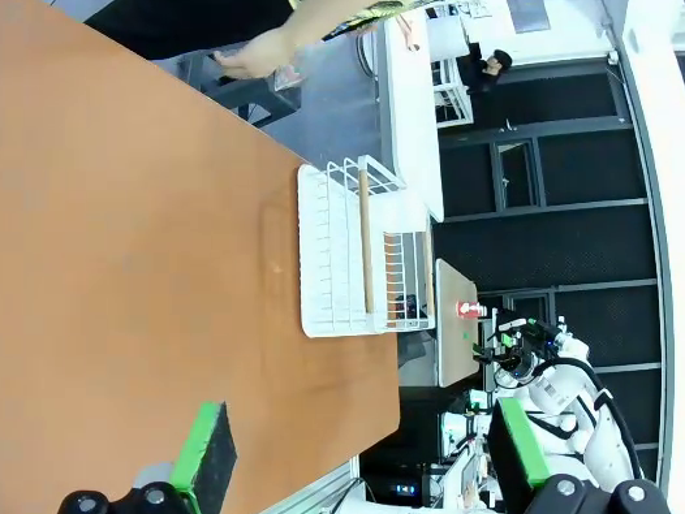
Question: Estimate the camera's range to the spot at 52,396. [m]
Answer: approx. 0.362 meters

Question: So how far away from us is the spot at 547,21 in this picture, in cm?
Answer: approx. 463.2 centimeters

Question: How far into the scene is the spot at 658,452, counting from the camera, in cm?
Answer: approx. 389.0 centimeters

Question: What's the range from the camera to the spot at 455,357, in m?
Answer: approx. 2.281 meters

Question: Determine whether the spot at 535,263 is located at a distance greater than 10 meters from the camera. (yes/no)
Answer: no

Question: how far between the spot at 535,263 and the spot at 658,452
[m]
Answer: approx. 2.515 meters

